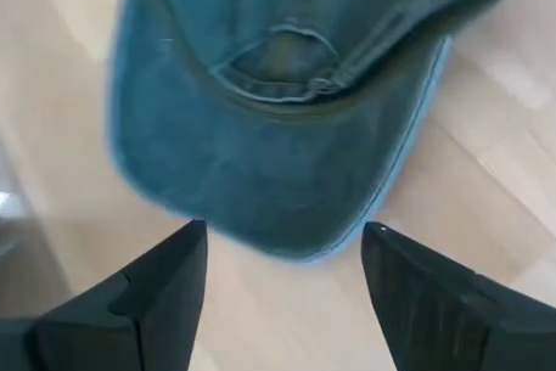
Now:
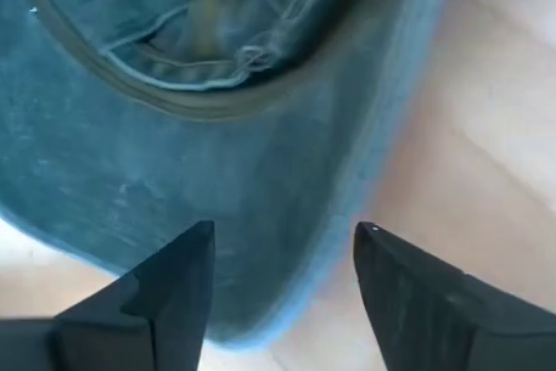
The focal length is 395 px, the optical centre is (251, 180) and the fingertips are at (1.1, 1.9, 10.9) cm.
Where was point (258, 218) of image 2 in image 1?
[323, 187]
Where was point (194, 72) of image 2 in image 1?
[273, 89]
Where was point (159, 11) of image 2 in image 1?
[244, 43]
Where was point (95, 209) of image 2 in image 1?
[195, 179]
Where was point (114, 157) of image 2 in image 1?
[213, 142]
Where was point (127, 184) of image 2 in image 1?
[221, 161]
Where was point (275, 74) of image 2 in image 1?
[334, 96]
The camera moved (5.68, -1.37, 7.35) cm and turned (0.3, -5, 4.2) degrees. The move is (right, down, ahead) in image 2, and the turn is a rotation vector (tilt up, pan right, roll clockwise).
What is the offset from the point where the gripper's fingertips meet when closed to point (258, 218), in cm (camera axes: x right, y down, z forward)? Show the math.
Same point in image 1: (323, 187)
Lens distortion: small
Without the rotation = (323, 187) rotated by (-0.3, 5, -4.2) degrees = (360, 183)
Shift in x = 360 − 258 = 102 px
Pixels from centre = 360 − 251 = 109 px
Depth = (focal length × move right − pixels from centre × move ahead) / shift = (395 × 5.68 − 109 × 7.35) / 102 = (2243.6 − 801.15) / 102 = 1442.45 / 102 = 14.1 cm
Right of the camera = (x − centre x) × depth / focal length = (258 − 251) × 14.1 / 395 = 0.2 cm
Down from the camera = (y − centre y) × depth / focal length = (218 − 180) × 14.1 / 395 = 1.4 cm
From the fingertips = (right, down, depth) − fingertips = (0.2, 1.4, 14.1) − (1.1, 1.9, 10.9) = (-0.9, -0.5, 3.2) cm
Is that point where the fingertips would close? no
